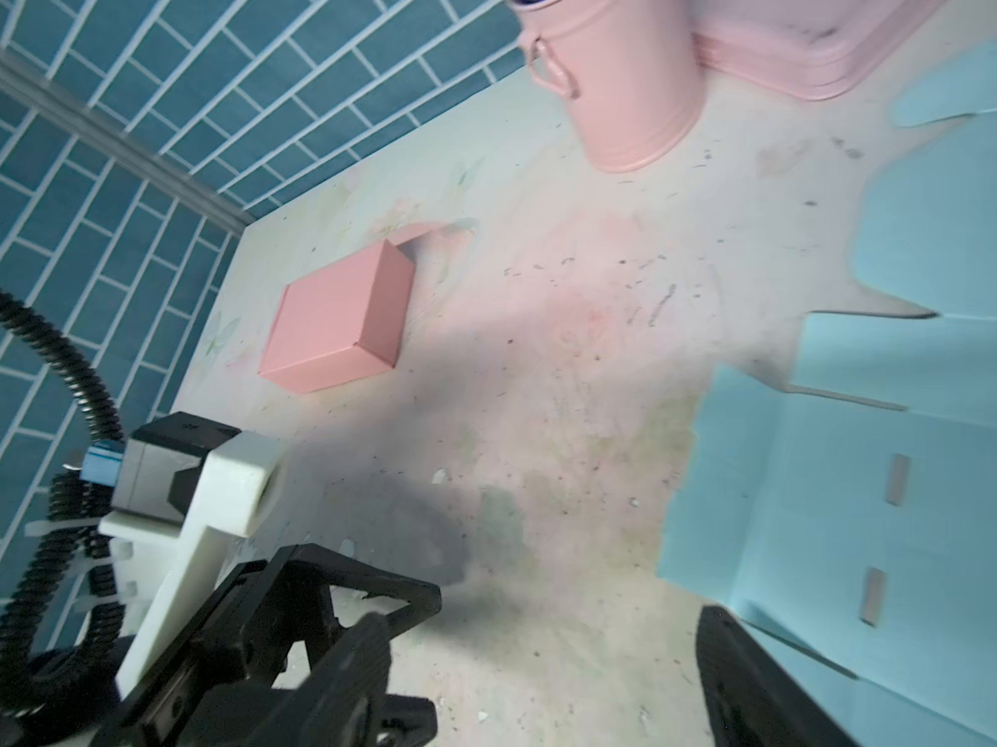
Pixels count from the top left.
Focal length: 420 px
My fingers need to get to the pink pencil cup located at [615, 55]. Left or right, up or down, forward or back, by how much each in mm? right by 49 mm; up by 140 mm; forward by 238 mm
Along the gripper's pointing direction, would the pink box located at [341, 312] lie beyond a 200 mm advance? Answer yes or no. yes
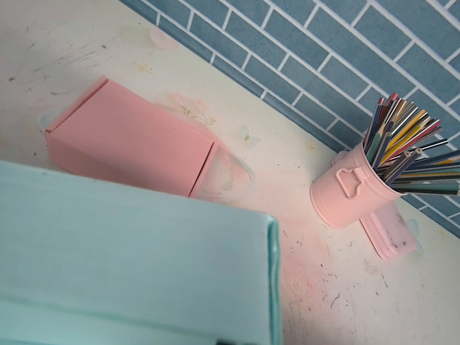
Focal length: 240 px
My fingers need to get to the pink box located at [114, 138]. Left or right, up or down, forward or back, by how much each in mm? left by 134 mm; up by 15 mm; forward by 197 mm
